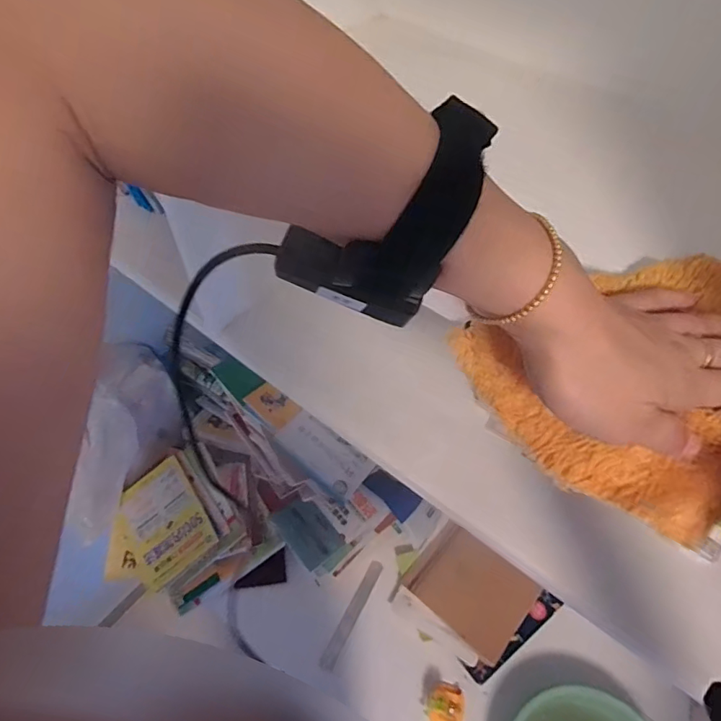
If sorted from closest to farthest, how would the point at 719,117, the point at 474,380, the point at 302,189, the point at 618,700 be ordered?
the point at 302,189, the point at 474,380, the point at 719,117, the point at 618,700

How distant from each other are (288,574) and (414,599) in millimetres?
257

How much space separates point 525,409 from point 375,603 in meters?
0.85

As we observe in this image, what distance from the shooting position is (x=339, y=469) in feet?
2.88

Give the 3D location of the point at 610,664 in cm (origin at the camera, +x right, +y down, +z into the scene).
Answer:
(48.4, 58.9, 94.8)

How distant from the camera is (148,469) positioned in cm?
108.5

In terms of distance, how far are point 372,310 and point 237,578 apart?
0.92 metres

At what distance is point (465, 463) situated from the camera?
1.636 ft

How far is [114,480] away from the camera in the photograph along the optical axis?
1.02 m

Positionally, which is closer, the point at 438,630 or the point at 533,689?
the point at 533,689

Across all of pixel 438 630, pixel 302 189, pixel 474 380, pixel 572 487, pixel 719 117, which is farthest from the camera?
pixel 438 630

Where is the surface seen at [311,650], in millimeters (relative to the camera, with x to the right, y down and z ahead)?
(-95, 560, 944)

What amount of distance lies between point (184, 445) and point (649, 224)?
1.00 m

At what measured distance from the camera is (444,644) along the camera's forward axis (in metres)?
0.95

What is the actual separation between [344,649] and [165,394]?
64.4 centimetres

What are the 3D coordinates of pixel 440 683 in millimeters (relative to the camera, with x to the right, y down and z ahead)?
(148, 602, 910)

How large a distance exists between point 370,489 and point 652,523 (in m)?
0.79

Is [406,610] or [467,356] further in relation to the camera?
[406,610]

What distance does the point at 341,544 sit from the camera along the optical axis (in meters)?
0.99

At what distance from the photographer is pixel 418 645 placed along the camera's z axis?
95.0 centimetres

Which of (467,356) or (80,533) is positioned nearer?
(467,356)

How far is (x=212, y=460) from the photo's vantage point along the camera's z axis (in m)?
1.06

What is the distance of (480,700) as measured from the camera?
88.8cm
